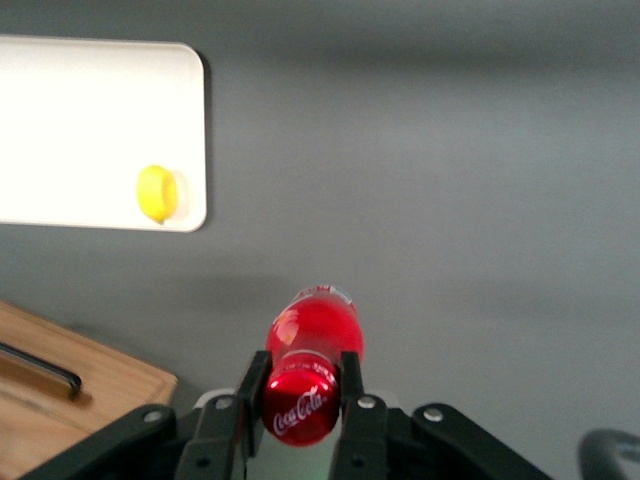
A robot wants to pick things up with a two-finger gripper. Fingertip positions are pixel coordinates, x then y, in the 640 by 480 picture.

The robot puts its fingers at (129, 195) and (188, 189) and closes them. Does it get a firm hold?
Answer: Yes

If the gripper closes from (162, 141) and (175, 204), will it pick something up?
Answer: No

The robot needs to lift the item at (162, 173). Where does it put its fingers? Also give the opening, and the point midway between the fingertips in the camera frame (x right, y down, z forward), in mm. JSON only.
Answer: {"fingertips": [[131, 185], [186, 200]], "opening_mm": 82, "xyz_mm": [-241, -69, 561]}

